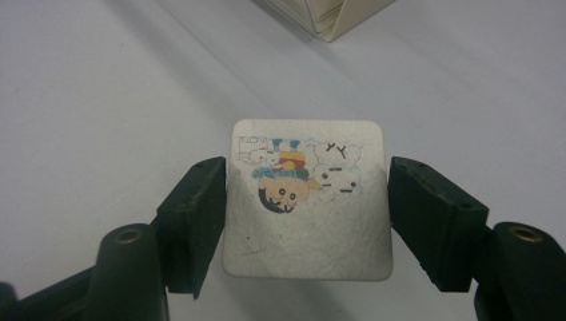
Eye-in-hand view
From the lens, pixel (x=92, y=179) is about 0.164 m away.
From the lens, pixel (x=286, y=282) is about 0.146 m away.
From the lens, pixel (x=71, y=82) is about 0.195 m away.
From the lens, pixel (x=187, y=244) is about 0.065 m away.
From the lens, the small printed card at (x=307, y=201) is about 0.087 m away.
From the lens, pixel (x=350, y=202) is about 0.087 m away.
